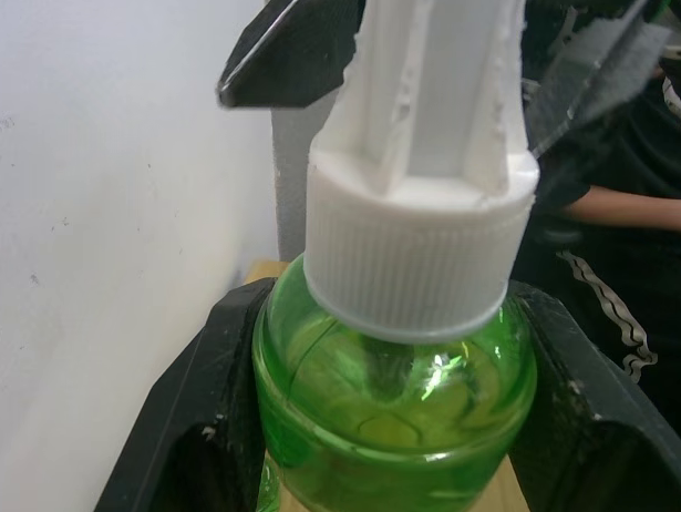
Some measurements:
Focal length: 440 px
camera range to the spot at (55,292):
23.5 cm
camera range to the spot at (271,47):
8.8 cm
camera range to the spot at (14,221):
20.7 cm
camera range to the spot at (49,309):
23.1 cm
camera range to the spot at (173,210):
35.9 cm
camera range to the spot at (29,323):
21.9 cm
